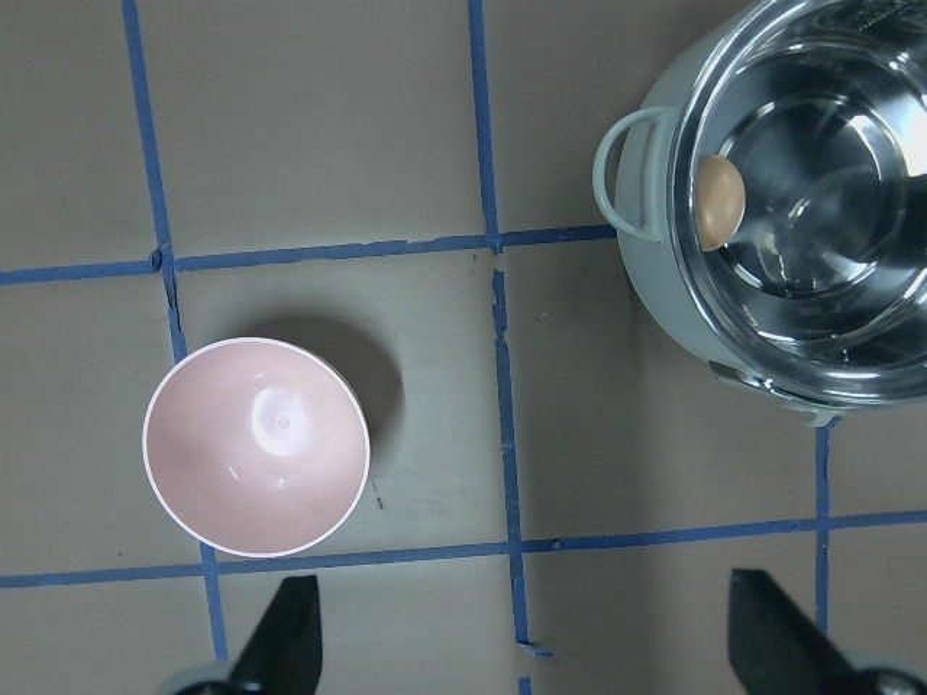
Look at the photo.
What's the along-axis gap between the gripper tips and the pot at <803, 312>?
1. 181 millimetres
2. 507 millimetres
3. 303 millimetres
3
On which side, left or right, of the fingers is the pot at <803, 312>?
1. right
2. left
1
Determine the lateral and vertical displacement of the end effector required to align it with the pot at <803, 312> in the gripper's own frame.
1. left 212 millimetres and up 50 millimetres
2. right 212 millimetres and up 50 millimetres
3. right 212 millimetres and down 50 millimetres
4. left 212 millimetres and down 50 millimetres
2
